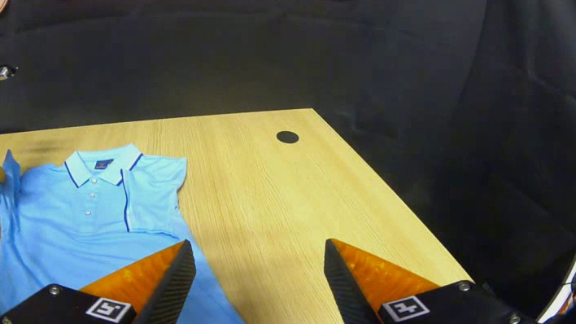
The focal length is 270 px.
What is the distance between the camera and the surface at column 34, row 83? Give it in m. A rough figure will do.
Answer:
~0.36 meters.
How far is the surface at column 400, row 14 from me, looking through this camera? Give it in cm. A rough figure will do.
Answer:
~55 centimeters.
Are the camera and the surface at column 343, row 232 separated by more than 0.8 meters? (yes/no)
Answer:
No.
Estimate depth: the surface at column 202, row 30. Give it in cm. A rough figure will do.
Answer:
~46 centimeters.
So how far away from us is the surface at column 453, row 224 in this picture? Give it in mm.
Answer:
~792 millimeters.
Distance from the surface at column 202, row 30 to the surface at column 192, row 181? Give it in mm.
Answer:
~350 millimeters.
